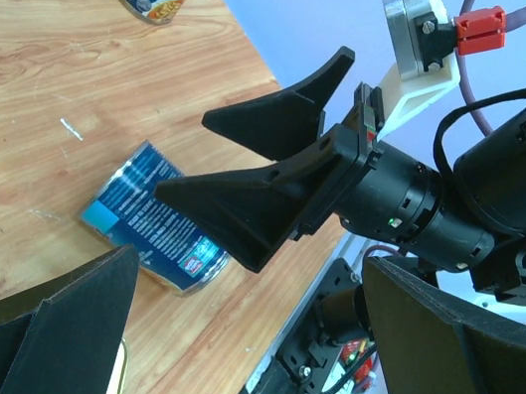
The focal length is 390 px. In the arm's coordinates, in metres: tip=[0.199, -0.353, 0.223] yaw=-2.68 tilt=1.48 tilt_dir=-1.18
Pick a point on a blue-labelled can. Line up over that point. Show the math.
Blue-labelled can: pixel (123, 211)
Where the gripper would land: (68, 353)
Offset right in the image ≈ -0.009 m (as if seen from straight overhead; perspective puts the point's pixel right of the landing spot)
Offset up in the image ≈ 0.086 m
Image right, in the arm's axes = (cos(yaw), sin(yaw)) = (cos(-2.68), sin(-2.68)) = (-0.895, -0.445)
Image up, in the arm's axes = (-sin(yaw), cos(yaw)) = (0.445, -0.895)
Move = offset right × image right + offset up × image up = -0.009 × (-0.895, -0.445) + 0.086 × (0.445, -0.895) = (0.046, -0.073) m
Target = tip + move = (0.199, -0.353) + (0.046, -0.073) = (0.245, -0.426) m
Length of the move = √(0.046² + (-0.073)²) = 0.086 m
Lined up before the move (within 0.02 m)? 0.086 ≥ 0.02, so no
